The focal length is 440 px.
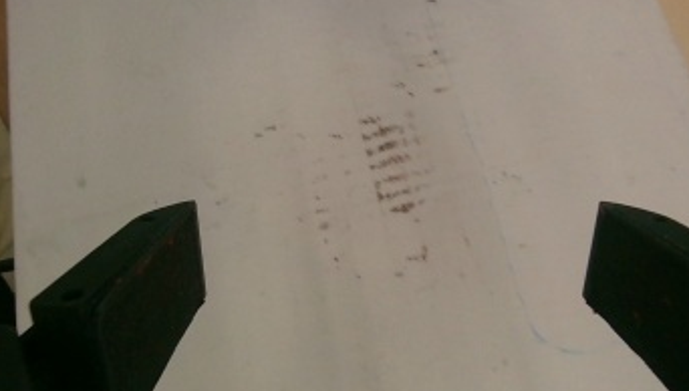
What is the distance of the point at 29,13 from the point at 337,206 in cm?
25.6

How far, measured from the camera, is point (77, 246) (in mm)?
269

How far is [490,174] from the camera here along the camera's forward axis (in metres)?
0.309

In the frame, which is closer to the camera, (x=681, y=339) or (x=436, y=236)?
(x=681, y=339)

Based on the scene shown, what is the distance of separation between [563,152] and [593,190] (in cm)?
3.5

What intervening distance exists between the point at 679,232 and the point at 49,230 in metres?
0.310

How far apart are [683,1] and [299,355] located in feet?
1.460

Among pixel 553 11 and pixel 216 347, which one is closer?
pixel 216 347

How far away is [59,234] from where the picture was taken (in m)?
0.270

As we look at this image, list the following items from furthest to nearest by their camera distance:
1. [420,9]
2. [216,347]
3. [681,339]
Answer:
[420,9] → [216,347] → [681,339]

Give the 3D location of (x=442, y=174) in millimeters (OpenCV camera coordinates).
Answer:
(68, -15, 305)

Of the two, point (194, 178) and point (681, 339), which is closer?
point (681, 339)

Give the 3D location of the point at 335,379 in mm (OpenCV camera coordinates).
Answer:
(-5, 111, 262)

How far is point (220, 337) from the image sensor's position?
262 mm

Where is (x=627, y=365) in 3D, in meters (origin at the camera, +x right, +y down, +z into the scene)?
(0.186, 0.112, 0.282)

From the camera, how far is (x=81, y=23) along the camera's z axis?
0.310 m

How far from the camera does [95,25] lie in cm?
31.1

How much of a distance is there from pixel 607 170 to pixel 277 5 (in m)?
0.276

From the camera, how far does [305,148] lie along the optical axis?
0.984ft

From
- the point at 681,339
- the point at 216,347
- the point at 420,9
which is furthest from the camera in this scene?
the point at 420,9

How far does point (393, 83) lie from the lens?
32.0cm

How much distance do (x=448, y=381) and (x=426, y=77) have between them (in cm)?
21.0

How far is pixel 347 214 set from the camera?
29.0 centimetres
